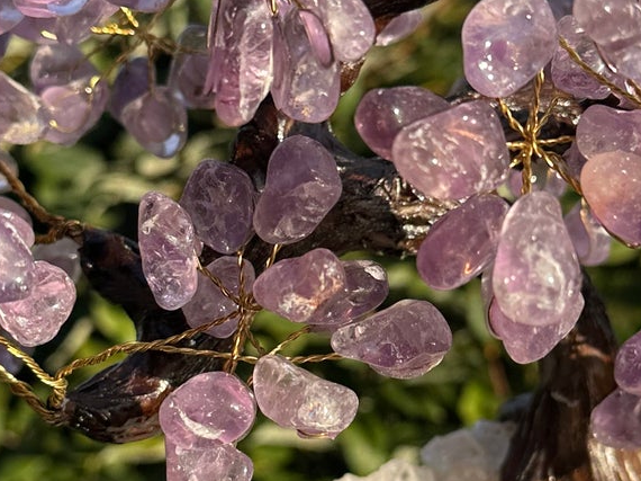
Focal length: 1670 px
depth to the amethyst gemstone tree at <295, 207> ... 12.2 inches
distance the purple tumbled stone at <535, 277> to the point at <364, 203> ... 2.4 inches
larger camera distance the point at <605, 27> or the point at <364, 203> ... the point at <364, 203>
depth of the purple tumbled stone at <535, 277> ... 11.2 inches
